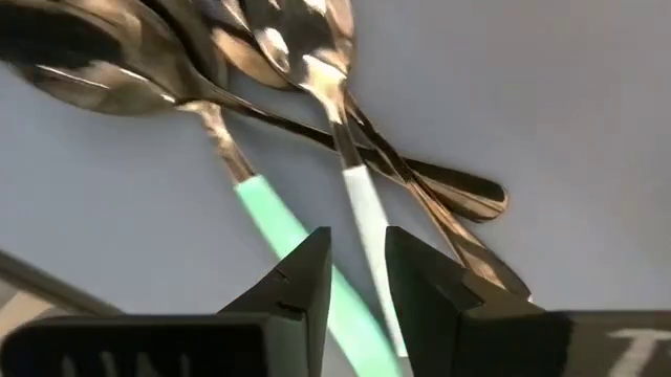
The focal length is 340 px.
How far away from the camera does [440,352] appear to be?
0.070 meters

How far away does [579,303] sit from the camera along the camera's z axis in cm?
14.3

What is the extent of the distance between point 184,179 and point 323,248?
0.073m

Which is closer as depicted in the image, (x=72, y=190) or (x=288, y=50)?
(x=288, y=50)

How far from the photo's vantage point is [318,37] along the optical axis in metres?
0.103

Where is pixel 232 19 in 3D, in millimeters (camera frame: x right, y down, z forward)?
(-32, -52, 104)

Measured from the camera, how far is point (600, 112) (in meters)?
0.111

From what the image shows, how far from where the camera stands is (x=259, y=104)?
0.117 metres

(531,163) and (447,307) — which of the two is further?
(531,163)

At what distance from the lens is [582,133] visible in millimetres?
114

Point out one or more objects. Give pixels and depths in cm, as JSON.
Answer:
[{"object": "pale-blue-handled spoon", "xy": [361, 214], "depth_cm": 12.8}]

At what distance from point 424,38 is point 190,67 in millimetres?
74

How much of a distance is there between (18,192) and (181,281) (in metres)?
0.076

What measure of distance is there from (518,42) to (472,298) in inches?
3.27

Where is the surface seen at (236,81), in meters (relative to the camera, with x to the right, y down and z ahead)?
(-0.033, -0.036, 0.114)

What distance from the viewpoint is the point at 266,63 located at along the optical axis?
0.108 meters

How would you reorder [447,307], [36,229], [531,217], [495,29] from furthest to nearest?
[36,229], [531,217], [495,29], [447,307]

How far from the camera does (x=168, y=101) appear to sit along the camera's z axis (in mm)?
110
